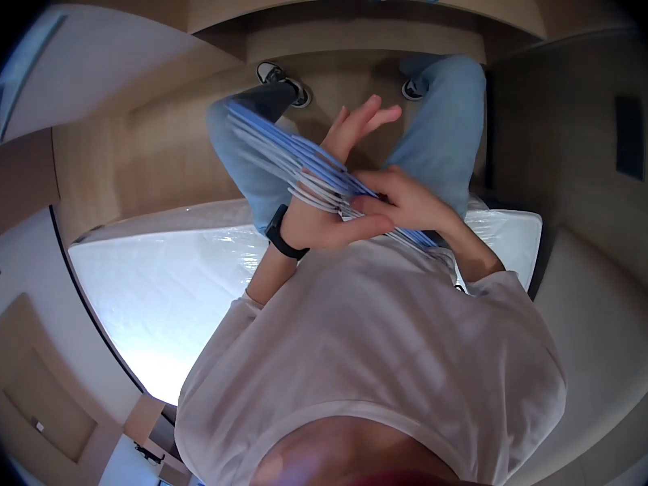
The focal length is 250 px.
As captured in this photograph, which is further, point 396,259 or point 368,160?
point 368,160

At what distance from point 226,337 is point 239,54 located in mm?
1022

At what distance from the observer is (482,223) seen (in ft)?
1.723

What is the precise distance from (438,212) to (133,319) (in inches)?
46.55

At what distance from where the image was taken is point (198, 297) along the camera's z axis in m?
0.722

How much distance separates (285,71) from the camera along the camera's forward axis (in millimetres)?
794

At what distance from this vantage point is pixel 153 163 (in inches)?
39.13

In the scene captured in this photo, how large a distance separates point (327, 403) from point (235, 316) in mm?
194

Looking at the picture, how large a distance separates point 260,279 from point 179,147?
1012mm

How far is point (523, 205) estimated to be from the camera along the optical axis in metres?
0.659

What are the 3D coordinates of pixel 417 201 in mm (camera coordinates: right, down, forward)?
(109, -50, 276)

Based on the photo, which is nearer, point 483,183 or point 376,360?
point 376,360

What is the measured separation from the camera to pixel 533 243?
1.656 ft

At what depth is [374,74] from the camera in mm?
781

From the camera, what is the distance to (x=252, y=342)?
0.870ft

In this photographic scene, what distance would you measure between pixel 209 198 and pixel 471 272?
105.4 centimetres

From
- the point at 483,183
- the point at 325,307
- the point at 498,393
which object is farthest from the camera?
the point at 483,183

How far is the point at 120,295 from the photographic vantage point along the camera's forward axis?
0.771 metres

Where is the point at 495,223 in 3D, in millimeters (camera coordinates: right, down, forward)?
(424, -55, 513)

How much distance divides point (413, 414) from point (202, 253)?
2.144ft

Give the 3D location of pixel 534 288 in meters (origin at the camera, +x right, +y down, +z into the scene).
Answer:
(0.615, 0.123, 0.527)

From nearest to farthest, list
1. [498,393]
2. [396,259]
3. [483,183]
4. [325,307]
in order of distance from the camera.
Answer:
[498,393]
[325,307]
[396,259]
[483,183]
